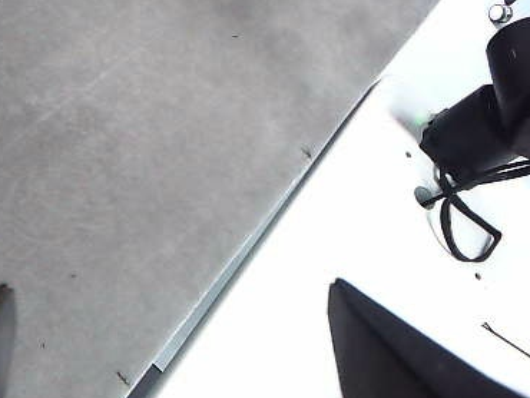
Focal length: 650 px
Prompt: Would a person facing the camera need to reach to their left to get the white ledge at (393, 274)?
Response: Yes.

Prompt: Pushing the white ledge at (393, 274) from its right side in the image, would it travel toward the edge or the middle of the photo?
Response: The middle.

